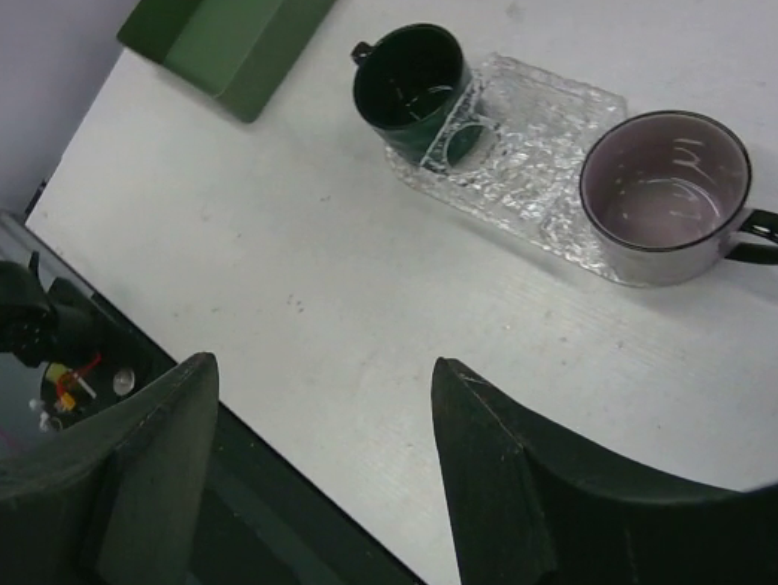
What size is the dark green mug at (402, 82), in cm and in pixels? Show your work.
Actual size ~ 8.8 cm
Opposite edges: (374, 127), (437, 26)
Size in pixels = sqrt((437 - 374)**2 + (127 - 26)**2) = 119 px
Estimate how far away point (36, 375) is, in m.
0.69
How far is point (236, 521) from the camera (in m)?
0.52
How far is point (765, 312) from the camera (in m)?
0.37
